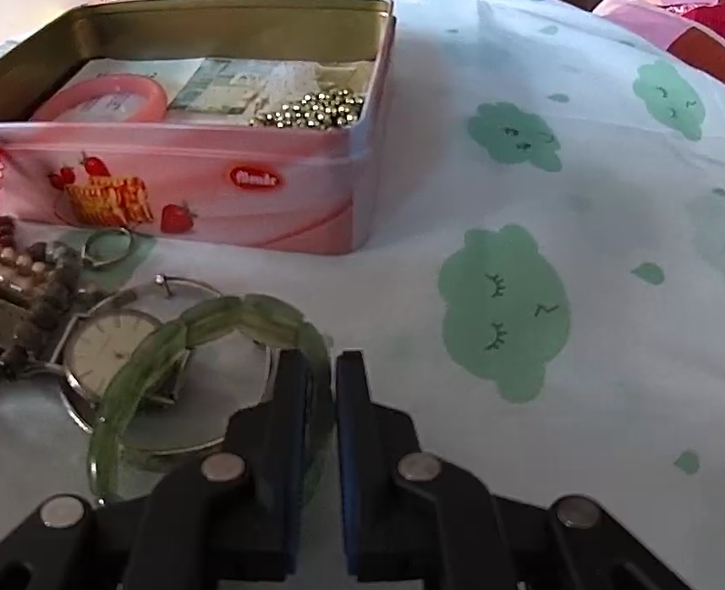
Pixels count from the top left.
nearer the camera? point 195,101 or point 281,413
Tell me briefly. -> The nearer one is point 281,413.
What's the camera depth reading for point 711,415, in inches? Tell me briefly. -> 5.0 inches or so.
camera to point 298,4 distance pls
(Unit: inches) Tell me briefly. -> Estimated at 9.7 inches.
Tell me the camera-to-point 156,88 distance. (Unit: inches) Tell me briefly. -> That's 9.5 inches.
